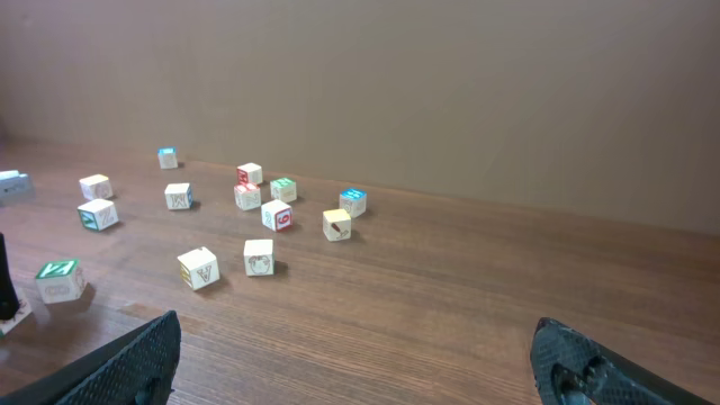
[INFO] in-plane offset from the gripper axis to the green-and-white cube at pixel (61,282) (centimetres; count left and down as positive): (+29.0, +14.8)
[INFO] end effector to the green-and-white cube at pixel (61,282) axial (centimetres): 21.3
